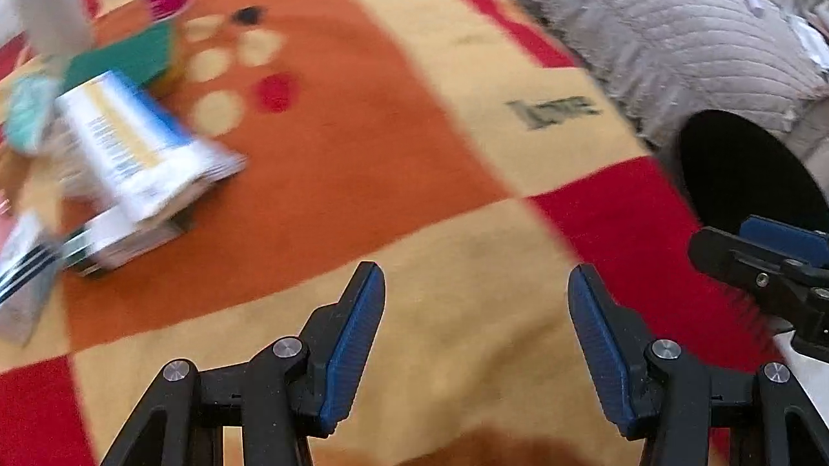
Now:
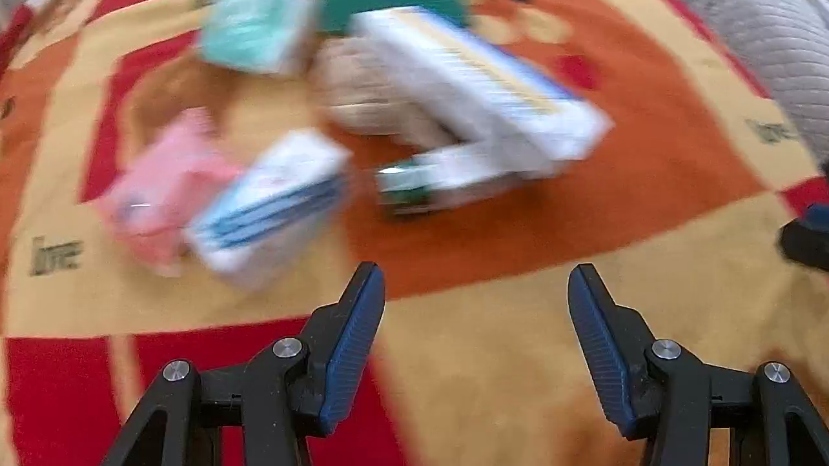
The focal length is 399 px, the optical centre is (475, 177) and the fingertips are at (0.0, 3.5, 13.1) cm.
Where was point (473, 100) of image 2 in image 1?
[101, 167]
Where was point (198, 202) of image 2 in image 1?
out of view
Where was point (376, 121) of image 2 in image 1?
[77, 190]
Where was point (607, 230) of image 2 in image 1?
[248, 279]
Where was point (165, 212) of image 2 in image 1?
out of view
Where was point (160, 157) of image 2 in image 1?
out of view
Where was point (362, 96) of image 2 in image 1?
[68, 169]
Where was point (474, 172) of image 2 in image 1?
[111, 233]
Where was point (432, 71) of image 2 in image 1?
[86, 142]
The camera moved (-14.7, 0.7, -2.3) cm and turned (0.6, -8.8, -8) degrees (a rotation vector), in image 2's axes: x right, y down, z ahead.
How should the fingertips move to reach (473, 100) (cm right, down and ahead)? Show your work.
In image 1: (101, 167)
Lens distortion: too large to triangulate
Depth by eye ≈ 16.4 cm
Right of the camera = (x − centre x) × depth ÷ focal length = (473 − 475) × 16.4 ÷ 399 = -0.1 cm
Down from the camera = (y − centre y) × depth ÷ focal length = (100 − 177) × 16.4 ÷ 399 = -3.2 cm
Offset = (right, down, depth) − fingertips = (-0.1, -3.2, 16.4) − (0.0, 3.5, 13.1) = (-0.1, -6.7, 3.3) cm
Between the fingers? no
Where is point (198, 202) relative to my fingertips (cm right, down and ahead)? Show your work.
In image 1: out of view, so can't triangulate
Depth by eye ≈ 15.0 cm
Right of the camera ≈ -12.7 cm
Down from the camera ≈ 1.1 cm
Offset = (right, down, depth) − fingertips = (-12.7, 1.1, 15.0) − (0.0, 3.5, 13.1) = (-12.7, -2.4, 1.9) cm
Between the fingers? no
